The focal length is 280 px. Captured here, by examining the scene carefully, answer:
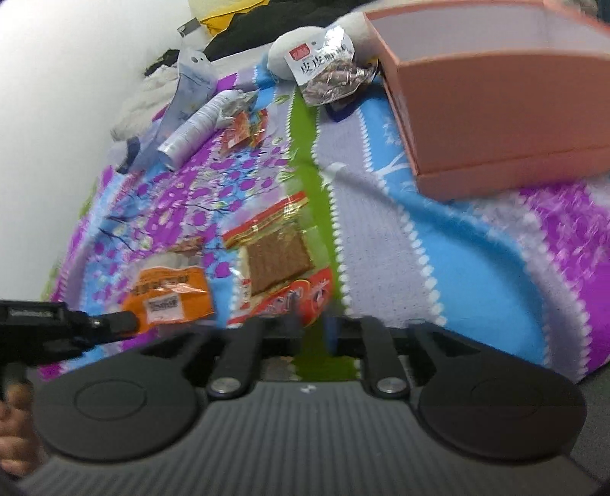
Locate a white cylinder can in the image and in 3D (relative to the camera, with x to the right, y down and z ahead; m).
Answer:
(194, 129), at (-0.213, -0.196, 0.468)

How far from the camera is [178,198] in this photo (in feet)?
1.233

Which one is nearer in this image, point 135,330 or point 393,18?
point 135,330

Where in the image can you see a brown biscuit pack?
(276,255)

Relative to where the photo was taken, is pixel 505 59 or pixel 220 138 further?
pixel 220 138

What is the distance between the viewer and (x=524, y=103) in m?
0.132

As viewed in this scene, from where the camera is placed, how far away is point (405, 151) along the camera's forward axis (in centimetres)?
25.7

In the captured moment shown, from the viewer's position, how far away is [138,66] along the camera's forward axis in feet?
4.738

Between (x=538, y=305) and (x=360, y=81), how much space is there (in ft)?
1.073

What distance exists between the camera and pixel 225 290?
0.771 ft

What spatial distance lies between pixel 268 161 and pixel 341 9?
2.245ft

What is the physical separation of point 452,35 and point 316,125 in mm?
274

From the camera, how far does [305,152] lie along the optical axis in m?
0.323

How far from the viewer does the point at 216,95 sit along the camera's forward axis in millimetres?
512

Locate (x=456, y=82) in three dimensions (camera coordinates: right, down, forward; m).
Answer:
(0.089, -0.092, 0.136)

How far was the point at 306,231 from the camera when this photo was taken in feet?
0.803

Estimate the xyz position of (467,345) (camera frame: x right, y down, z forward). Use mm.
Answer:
(47, 32, 70)

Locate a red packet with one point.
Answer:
(297, 300)

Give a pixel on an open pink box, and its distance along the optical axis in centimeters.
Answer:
[495,114], 14.5 centimeters

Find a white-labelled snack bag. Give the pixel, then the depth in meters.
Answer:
(327,72), 0.372 meters

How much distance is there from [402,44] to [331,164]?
268 millimetres

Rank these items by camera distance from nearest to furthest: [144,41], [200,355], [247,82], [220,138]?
[200,355] < [220,138] < [247,82] < [144,41]
